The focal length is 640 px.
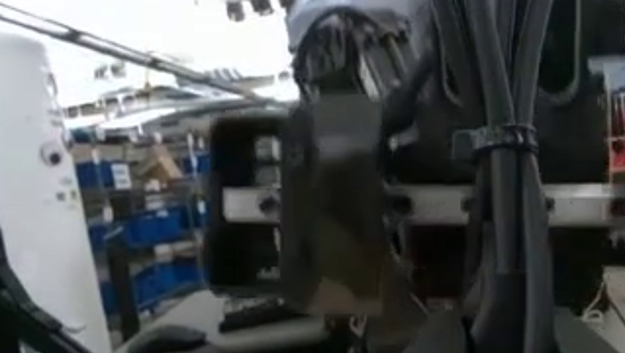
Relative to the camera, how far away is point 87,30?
438.2cm

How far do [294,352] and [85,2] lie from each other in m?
3.865

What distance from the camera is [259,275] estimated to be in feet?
0.620

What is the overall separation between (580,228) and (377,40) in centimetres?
28.8

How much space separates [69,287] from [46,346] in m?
3.758

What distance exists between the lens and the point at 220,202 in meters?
0.191

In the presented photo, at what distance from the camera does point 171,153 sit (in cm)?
506.5

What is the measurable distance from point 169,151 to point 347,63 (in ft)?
15.449

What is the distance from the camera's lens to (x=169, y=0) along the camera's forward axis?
4.738m

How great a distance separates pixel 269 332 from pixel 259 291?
856 mm

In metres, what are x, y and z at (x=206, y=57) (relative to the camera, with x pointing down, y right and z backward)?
(-0.860, -0.744, -4.899)

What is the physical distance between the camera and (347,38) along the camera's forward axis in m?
0.448

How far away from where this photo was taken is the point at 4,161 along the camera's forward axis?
3997mm

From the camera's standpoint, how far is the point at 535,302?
0.291ft

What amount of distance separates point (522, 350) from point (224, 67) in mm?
4947

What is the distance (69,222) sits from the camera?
417.0cm

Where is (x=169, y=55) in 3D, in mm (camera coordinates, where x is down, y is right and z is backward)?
(-840, -977, -4758)

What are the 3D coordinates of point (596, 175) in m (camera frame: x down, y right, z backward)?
(-0.001, 0.078, -0.164)
